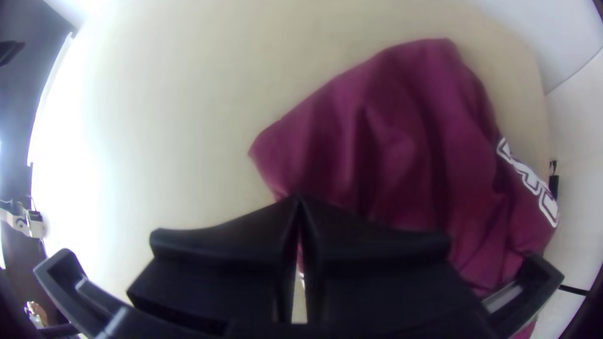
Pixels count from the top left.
(1) How far from the camera would you say the t-shirt near x=402, y=144 is? Answer in cm. Reply in plain English.
Solution: Depth: 12.6 cm.
(2) For the log: distance between the t-shirt near x=402, y=144 and pixel x=227, y=29? Answer in cm. Reply in plain English.
Solution: That's roughly 19.5 cm.
(3) Which has the larger distance to the camera, pixel x=160, y=29 or pixel x=372, y=90? Reply in plain English.
Solution: Probably pixel x=160, y=29.
(4) I wonder if pixel x=308, y=152 is further away from the camera than pixel x=139, y=111. Yes or no?
Solution: No
(5) What distance separates pixel x=267, y=181 from the camera? Answer in cm. Reply in plain English.
Solution: Close to 14.8 cm.
